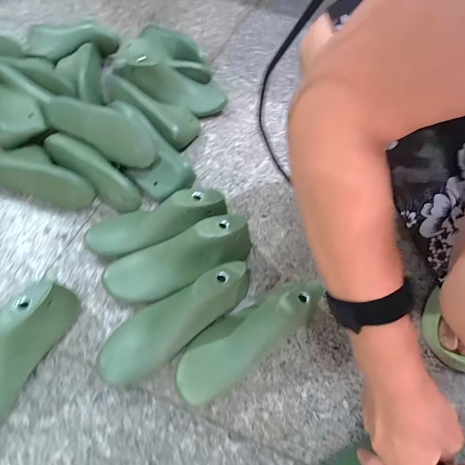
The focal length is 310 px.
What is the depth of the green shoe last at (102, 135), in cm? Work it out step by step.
Edge pixels: (50, 100), (155, 160)
True size ≈ 19.6 cm
Apparent size = √((155 - 50)² + (160 - 100)²) = 121 px
Distance from the camera = focal length · true size / apparent size = 310 · 19.6 / 121 = 50.2 cm
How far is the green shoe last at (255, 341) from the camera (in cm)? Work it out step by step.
Edge pixels: (180, 395), (316, 281)
True size ≈ 21.6 cm
Apparent size = √((316 - 180)² + (395 - 281)²) = 177 px
Distance from the camera = focal length · true size / apparent size = 310 · 21.6 / 177 = 37.8 cm
